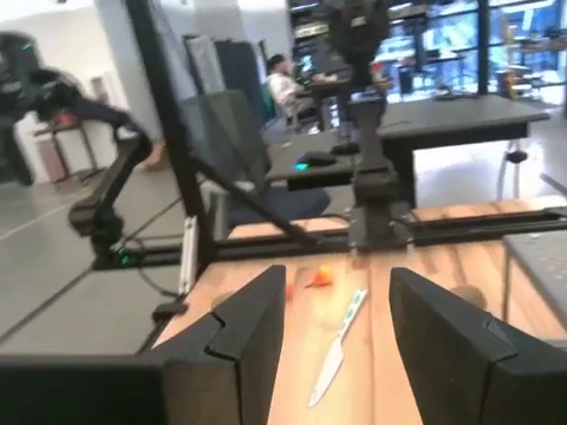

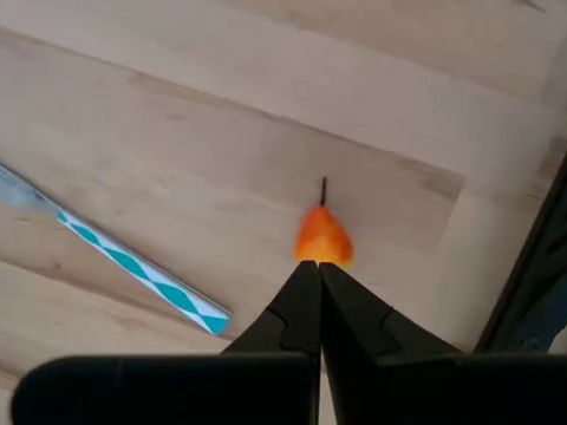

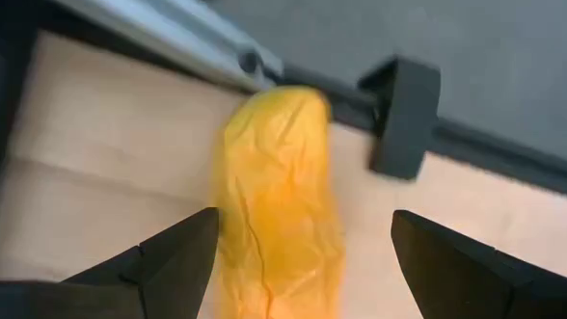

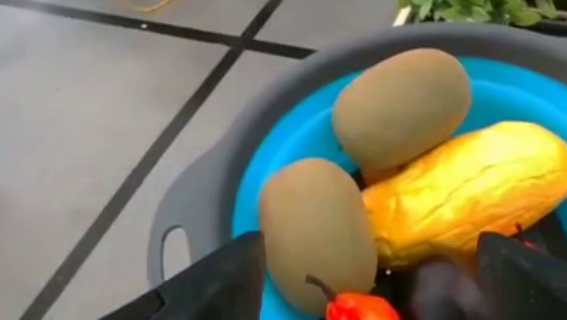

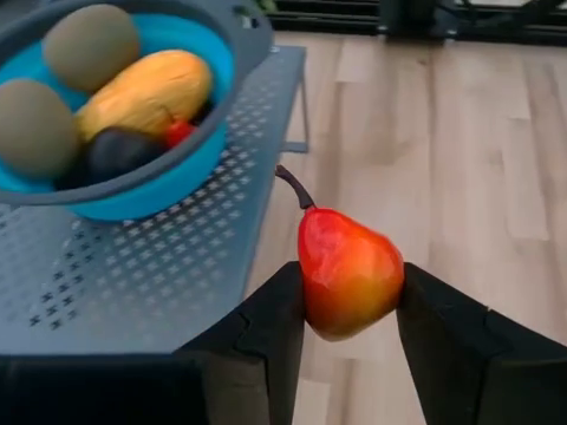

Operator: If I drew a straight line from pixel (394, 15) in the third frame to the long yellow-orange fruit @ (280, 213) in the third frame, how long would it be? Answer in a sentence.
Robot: My estimate is 31.1 inches.
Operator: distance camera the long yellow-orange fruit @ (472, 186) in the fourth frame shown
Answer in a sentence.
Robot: It's about 8.0 inches away.
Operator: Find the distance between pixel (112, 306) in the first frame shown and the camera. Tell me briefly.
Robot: Around 94.7 inches.
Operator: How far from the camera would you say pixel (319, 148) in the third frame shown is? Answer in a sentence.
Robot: I'd estimate 4.6 inches.
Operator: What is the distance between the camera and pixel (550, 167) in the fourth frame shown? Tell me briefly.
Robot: Somewhere near 7.9 inches.
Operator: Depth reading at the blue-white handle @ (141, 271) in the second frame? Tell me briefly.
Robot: 8.8 inches.
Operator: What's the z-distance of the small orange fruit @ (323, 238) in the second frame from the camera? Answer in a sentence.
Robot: The camera is 7.6 inches from the small orange fruit @ (323, 238) in the second frame.
